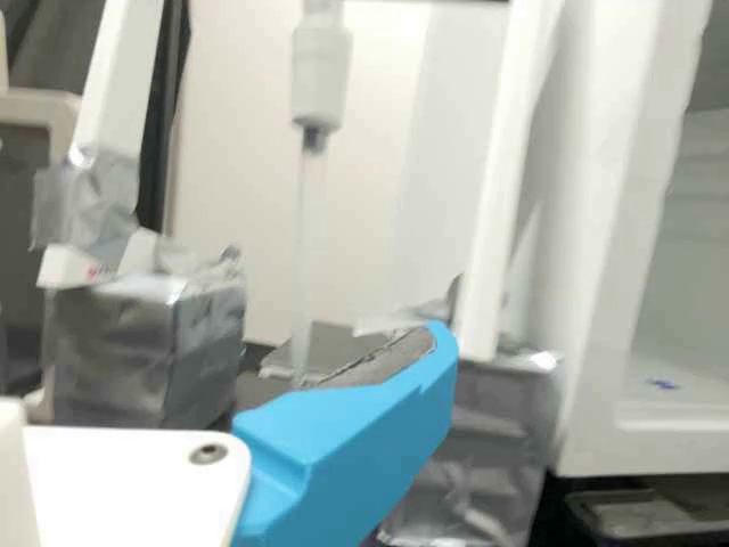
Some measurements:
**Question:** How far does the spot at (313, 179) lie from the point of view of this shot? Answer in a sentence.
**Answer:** The spot at (313, 179) lies at roughly 30.1 cm from the camera.

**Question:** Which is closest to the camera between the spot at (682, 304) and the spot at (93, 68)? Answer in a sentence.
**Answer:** Looking at the spot at (682, 304) and the spot at (93, 68), what sits nearer the lens is the spot at (93, 68).

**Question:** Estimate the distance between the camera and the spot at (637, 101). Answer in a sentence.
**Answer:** The z-distance from the camera to the spot at (637, 101) is 28.0 cm.

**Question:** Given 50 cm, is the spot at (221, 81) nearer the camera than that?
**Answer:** nope

